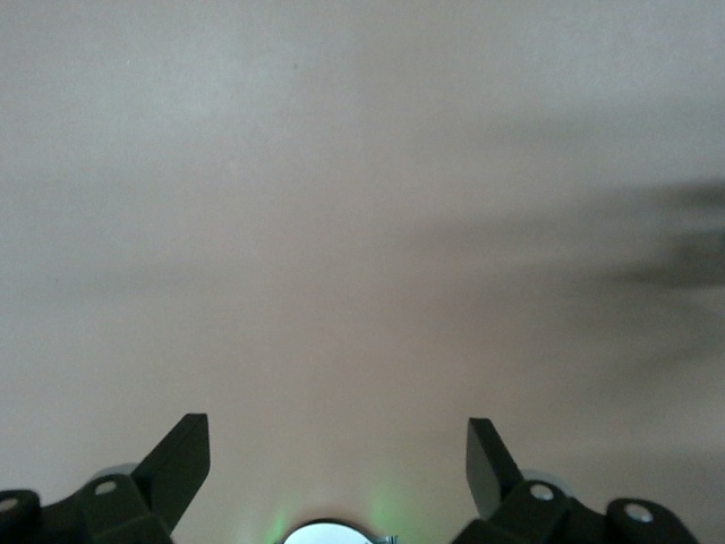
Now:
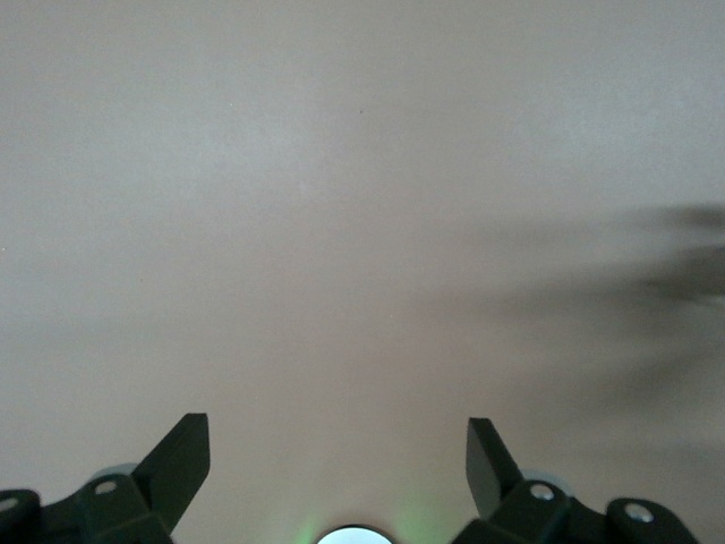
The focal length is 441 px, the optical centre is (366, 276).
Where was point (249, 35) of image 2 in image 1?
out of view
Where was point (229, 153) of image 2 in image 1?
[138, 125]
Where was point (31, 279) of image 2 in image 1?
out of view
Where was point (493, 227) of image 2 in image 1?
[469, 206]
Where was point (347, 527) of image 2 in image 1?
[319, 522]
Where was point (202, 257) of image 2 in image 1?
[126, 251]
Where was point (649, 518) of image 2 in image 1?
on the gripper
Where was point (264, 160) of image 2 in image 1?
[182, 132]
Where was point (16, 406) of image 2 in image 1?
out of view
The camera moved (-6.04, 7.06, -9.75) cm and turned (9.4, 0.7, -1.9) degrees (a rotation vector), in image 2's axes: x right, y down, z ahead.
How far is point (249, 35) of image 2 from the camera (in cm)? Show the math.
In image 1: out of view, so can't triangulate
Depth by eye ~ 53.3 cm
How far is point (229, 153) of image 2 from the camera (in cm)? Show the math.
In image 1: (138, 125)
Lens distortion: small
With the camera's turn undone = (138, 125) rotated by (-9.4, -0.7, 1.9) degrees = (145, 194)
Disparity in x = 145 - 229 = -84 px
Pixels from centre = 145 - 366 = -221 px
Depth = (focal length * move right - pixels from centre * move ahead) / disparity = (441 * (-6.04) - (-221) * (-9.75)) / (-84) = (-2663.64 - 2154.75) / (-84) = -4818.39 / (-84) = 57.4 cm
